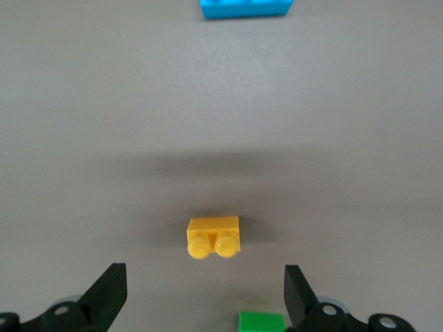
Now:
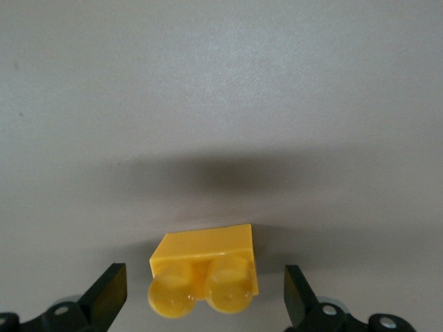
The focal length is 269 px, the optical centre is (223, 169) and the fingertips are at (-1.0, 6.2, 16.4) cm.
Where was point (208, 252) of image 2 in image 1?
[215, 228]
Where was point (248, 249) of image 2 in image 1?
[236, 228]
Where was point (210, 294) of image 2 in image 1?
[218, 248]
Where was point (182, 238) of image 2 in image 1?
[201, 221]
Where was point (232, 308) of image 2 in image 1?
[227, 255]
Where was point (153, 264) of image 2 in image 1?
[188, 233]
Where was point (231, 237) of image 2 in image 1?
[227, 222]
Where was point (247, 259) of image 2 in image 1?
[235, 232]
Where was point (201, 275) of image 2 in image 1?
[212, 240]
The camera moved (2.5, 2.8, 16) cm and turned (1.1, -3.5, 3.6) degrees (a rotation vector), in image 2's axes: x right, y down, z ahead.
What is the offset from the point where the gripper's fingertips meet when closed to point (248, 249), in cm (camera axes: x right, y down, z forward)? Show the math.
In image 1: (236, 228)
Lens distortion: small
Without the rotation = (236, 228) rotated by (-1.1, 3.5, -3.6) degrees = (257, 232)
Shift in y = 232 - 249 = -17 px
Pixels from centre = 232 - 169 = 63 px
Depth = (focal length * move down - pixels from centre * move ahead) / shift = (269 * 2.8 - 63 * 16) / (-17) = (753.2 - 1008) / (-17) = -254.8 / (-17) = 15.0 cm
Right of the camera = (x - centre x) * depth / focal length = (248 - 223) * 15.0 / 269 = 1.4 cm
Down from the camera = (y - centre y) * depth / focal length = (249 - 169) * 15.0 / 269 = 4.5 cm
From the fingertips = (right, down, depth) - fingertips = (1.4, 4.5, 15.0) - (-1.0, 6.2, 16.4) = (2.4, -1.7, -1.4) cm
Is that point where the fingertips would close? maybe
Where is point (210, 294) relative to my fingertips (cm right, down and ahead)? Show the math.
In image 1: (218, 248)
Lens distortion: small
Without the rotation = (218, 248) rotated by (-1.1, 3.5, -3.6) degrees = (240, 253)
Shift in y = 253 - 294 = -41 px
Pixels from centre = 253 - 169 = 84 px
Depth = (focal length * move down - pixels from centre * move ahead) / shift = (269 * 2.8 - 84 * 16) / (-41) = (753.2 - 1344) / (-41) = -590.8 / (-41) = 14.4 cm
Right of the camera = (x - centre x) * depth / focal length = (210 - 223) * 14.4 / 269 = -0.7 cm
Down from the camera = (y - centre y) * depth / focal length = (294 - 169) * 14.4 / 269 = 6.7 cm
From the fingertips = (right, down, depth) - fingertips = (-0.7, 6.7, 14.4) - (-1.0, 6.2, 16.4) = (0.3, 0.5, -2.0) cm
Is that point where the fingertips would close? yes
